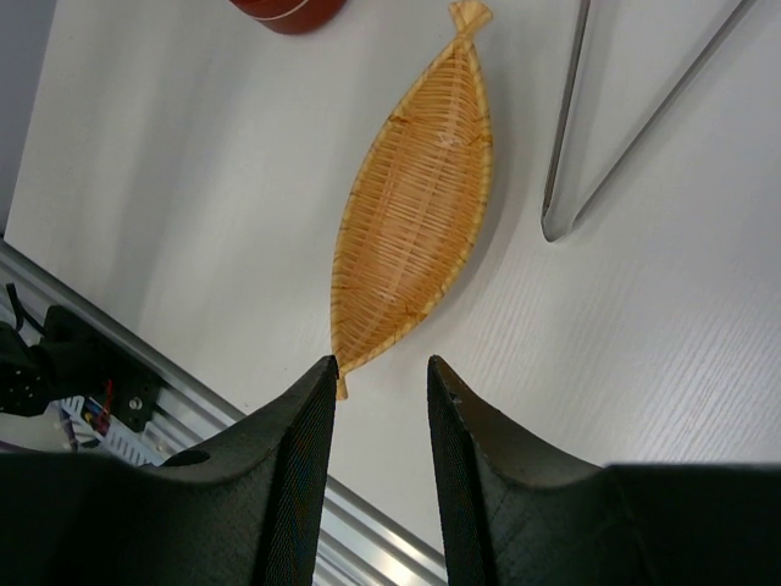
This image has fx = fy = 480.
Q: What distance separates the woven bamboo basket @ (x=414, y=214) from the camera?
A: Its depth is about 37.6 cm.
